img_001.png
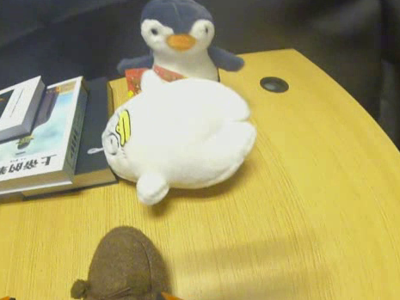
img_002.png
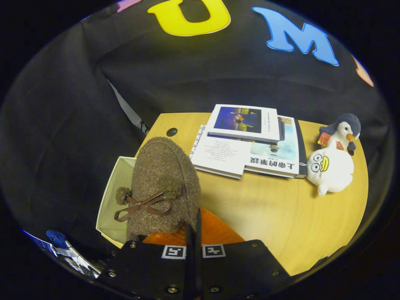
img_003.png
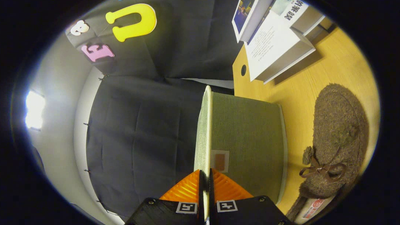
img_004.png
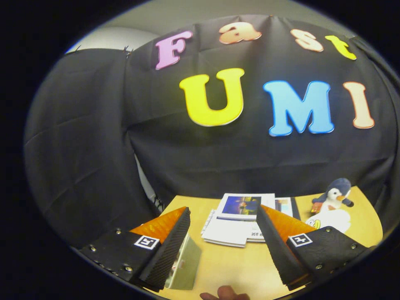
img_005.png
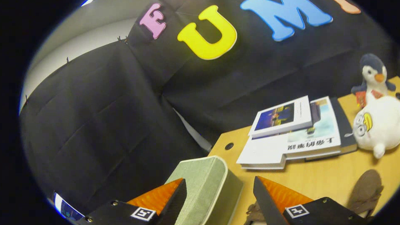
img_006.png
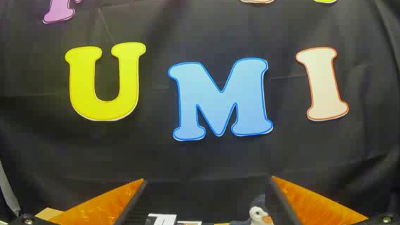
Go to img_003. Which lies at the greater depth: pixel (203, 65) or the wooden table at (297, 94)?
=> Pixel (203, 65)
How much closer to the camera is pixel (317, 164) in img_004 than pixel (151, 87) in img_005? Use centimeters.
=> 61.6 centimetres
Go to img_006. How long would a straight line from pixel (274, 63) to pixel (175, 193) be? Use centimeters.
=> Approximately 65.2 centimetres
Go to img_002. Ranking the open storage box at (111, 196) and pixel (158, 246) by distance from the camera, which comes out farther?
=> The open storage box at (111, 196)
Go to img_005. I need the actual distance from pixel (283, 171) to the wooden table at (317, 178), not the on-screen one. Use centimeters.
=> Approximately 12.0 centimetres
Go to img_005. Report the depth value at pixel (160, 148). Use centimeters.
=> Approximately 99.5 centimetres
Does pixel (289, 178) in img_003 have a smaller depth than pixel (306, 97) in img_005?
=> Yep
